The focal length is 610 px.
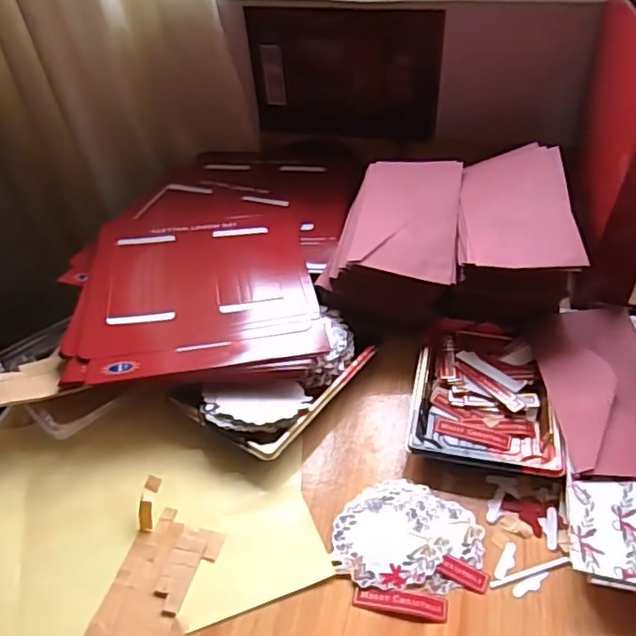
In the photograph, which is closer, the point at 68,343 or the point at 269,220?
the point at 68,343

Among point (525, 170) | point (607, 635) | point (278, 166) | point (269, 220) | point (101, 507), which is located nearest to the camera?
point (607, 635)

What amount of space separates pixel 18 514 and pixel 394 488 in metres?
0.274

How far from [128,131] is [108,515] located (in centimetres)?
53.2

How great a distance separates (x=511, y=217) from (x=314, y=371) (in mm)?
229

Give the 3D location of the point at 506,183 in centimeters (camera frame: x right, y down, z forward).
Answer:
(18.5, -13.2, 59.6)

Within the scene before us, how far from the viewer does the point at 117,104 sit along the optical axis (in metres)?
0.769

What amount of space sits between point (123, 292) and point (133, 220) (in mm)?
152

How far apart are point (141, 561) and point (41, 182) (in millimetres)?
581

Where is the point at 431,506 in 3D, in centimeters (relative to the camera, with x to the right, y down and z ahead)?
(8.1, 13.4, 43.2)

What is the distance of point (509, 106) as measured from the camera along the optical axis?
709mm

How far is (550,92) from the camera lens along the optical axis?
68.6 cm

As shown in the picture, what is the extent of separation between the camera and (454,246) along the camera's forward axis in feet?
1.827

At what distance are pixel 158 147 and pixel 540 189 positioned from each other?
1.628 ft

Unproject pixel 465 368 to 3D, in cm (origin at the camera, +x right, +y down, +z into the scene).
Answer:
(12.8, 4.3, 52.4)

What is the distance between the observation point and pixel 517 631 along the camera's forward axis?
1.197 ft

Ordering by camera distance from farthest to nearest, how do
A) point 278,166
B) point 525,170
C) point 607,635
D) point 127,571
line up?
1. point 278,166
2. point 525,170
3. point 127,571
4. point 607,635

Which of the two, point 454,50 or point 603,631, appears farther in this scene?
point 454,50

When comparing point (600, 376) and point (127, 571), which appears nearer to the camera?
point (127, 571)

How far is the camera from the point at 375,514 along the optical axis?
0.427 m

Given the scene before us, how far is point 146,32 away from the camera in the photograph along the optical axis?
73.3 centimetres

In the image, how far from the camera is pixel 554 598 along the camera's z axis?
379 mm

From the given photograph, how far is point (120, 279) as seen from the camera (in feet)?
1.878
